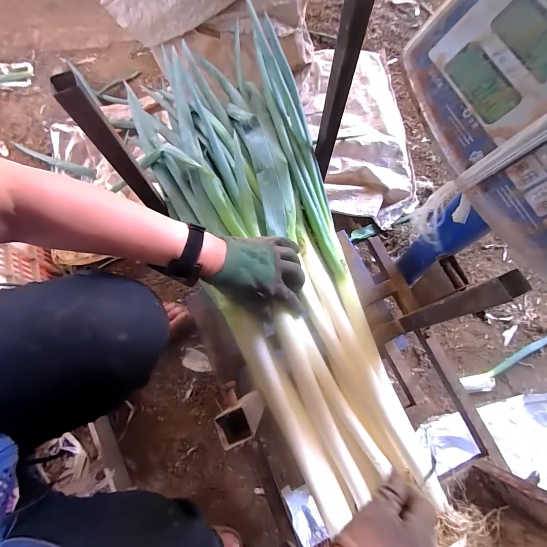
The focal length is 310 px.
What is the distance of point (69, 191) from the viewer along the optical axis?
30.0 cm

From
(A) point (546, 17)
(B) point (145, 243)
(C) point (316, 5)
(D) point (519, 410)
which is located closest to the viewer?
(A) point (546, 17)

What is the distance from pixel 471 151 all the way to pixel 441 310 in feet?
0.716

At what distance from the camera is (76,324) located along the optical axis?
0.946 ft

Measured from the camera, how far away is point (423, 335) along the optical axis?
513mm

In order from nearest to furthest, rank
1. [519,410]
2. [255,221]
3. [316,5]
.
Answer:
[255,221]
[519,410]
[316,5]

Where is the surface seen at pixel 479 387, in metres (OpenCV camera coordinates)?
(0.468, 0.259, 0.698)

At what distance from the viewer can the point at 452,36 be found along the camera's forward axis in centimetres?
22.4

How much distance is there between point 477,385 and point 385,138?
655mm

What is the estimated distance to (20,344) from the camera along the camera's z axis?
27.6cm

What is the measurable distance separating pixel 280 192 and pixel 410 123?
0.664 m

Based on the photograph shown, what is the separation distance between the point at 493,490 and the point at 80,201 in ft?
2.073

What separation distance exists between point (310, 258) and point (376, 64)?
2.814ft

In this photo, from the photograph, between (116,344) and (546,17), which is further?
(116,344)

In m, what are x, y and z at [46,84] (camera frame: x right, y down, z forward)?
(-0.750, -0.624, 1.017)

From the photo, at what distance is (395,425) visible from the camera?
1.383 ft

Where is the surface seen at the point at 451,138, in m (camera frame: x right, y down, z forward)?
(0.138, -0.105, 0.233)

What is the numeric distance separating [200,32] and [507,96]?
734 millimetres

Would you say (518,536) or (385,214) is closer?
(518,536)

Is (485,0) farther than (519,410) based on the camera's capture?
No

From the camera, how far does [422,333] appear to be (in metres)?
0.514

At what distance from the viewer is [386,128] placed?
2.804 feet

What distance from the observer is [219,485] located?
658 millimetres
